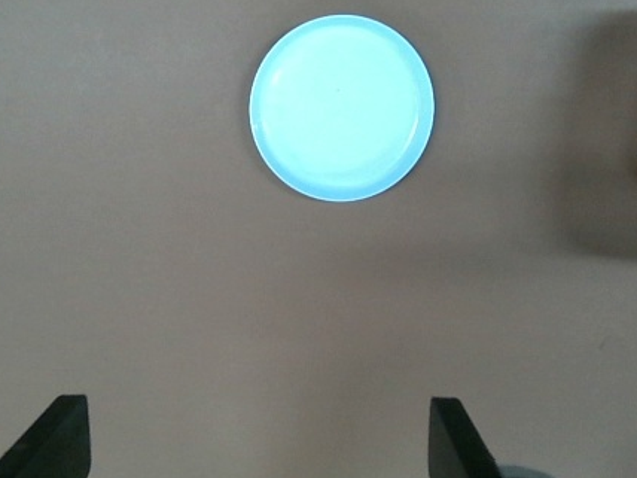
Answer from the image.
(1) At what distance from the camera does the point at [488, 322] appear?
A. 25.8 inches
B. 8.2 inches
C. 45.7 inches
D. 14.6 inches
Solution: A
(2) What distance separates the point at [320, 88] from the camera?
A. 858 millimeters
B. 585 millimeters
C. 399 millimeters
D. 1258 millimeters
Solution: B
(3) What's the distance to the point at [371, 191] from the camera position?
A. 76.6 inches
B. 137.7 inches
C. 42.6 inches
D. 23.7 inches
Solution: D
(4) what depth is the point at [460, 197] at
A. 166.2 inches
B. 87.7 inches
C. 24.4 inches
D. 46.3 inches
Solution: C
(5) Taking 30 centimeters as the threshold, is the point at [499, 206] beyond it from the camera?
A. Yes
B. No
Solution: A
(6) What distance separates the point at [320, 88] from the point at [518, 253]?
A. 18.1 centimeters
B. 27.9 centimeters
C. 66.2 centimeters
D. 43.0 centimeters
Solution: B
